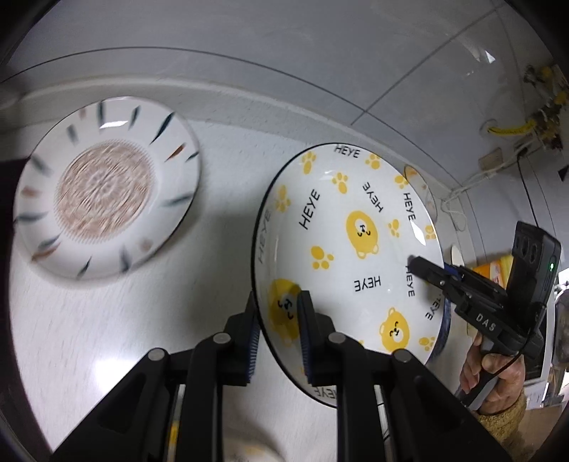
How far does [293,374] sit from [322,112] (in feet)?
0.965

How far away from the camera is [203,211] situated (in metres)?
0.198

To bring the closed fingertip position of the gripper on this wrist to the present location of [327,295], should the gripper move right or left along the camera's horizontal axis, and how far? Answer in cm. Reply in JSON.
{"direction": "right", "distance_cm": 3.1}

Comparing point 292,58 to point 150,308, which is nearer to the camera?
point 150,308

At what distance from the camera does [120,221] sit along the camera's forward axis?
0.155m

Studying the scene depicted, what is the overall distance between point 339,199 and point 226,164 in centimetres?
13.3

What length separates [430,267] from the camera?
17.3 cm

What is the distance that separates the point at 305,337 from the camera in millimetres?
84

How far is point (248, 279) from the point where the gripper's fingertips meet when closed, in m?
0.075

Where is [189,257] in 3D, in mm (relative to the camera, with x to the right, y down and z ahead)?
(-81, 16, 178)

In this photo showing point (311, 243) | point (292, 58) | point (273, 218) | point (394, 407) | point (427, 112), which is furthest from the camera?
point (427, 112)

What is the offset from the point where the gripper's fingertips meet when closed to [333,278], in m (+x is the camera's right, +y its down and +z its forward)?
(0.037, -0.007, 0.020)

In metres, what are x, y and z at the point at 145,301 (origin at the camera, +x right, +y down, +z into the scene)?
(-0.111, 0.051, 0.148)

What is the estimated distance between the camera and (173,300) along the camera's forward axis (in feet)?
0.526

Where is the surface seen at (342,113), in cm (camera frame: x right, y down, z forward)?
(8.5, -17.6, 26.1)

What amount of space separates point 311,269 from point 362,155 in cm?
10.7

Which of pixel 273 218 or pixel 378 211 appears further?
pixel 378 211

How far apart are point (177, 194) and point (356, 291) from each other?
0.547 feet

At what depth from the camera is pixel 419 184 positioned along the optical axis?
359 millimetres

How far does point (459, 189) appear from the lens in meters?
0.502

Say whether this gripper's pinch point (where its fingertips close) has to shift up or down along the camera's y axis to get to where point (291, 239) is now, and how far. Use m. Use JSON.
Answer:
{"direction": "up", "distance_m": 0.035}

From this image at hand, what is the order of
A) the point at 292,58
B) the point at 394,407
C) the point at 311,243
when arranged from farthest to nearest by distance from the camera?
the point at 292,58 > the point at 311,243 > the point at 394,407

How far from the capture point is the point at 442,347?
32.7 centimetres

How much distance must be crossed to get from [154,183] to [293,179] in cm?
13.5

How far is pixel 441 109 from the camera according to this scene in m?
0.232

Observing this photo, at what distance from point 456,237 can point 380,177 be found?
0.616 meters
